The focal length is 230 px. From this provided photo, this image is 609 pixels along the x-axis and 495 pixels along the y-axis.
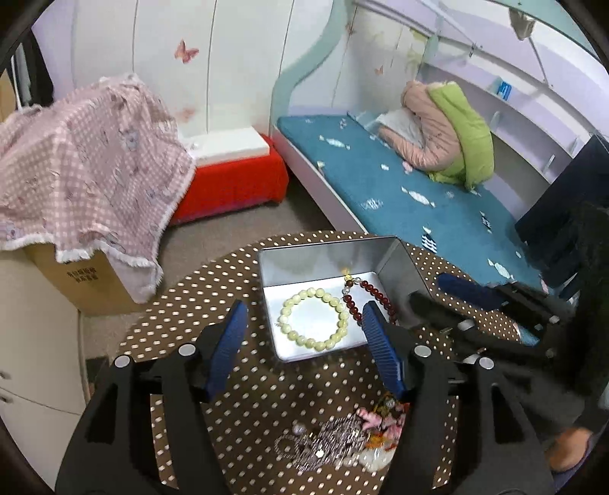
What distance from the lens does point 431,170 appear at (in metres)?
1.07

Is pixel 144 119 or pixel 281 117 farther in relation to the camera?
pixel 281 117

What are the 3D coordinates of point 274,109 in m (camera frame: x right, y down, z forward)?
(-0.177, -0.791, 1.194)

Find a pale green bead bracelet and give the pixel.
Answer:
[313, 319]

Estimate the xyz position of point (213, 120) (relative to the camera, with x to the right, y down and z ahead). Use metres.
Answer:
(-0.505, -0.694, 1.099)

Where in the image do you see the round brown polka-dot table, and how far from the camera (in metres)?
[190,316], 0.208 metres

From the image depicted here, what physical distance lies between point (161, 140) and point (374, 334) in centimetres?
107.7

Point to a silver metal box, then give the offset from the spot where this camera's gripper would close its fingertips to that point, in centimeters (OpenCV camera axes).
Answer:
(324,255), offset (1.8, -2.5, 8.8)

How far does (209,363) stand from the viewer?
6.8cm

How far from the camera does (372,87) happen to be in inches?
51.81

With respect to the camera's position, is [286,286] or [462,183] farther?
[462,183]

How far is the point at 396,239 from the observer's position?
0.744ft

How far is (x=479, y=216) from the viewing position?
959mm

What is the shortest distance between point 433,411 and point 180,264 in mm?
1165

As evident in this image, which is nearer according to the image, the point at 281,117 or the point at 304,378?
the point at 304,378

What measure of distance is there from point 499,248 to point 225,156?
4.523ft

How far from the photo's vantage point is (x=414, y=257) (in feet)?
1.01

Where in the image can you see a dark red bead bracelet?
(375, 293)

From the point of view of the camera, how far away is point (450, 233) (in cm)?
81.4

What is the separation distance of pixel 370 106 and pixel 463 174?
0.84 meters

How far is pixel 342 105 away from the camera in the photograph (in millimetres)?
1361
